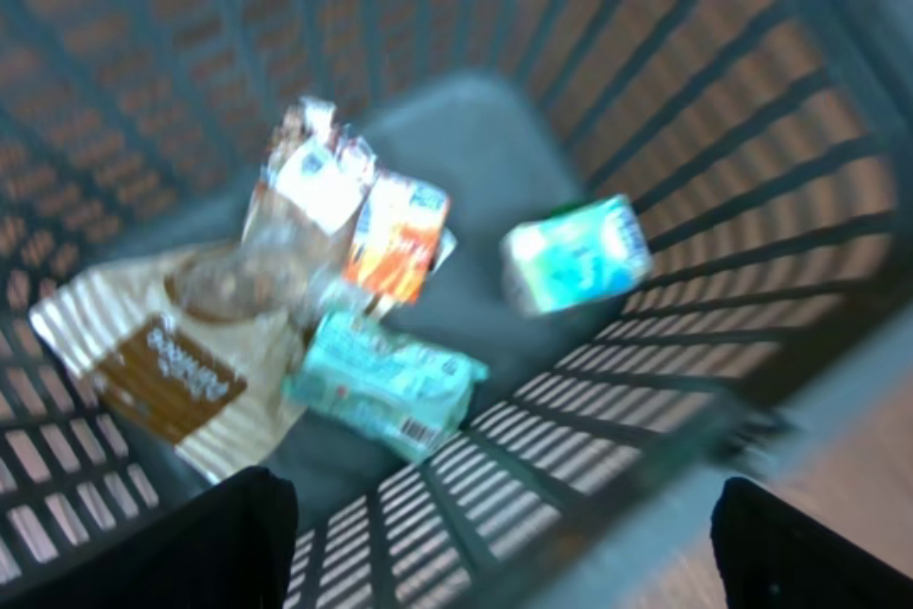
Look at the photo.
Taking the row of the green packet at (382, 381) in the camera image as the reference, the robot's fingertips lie below it.
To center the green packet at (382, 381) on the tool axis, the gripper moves 73 millimeters left and 122 millimeters down.
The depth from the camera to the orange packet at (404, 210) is 340 millimeters.
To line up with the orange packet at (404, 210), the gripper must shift left.
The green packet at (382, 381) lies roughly 260 millimeters from the fingertips.
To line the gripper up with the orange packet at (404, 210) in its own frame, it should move 58 millimeters left and 25 millimeters down.
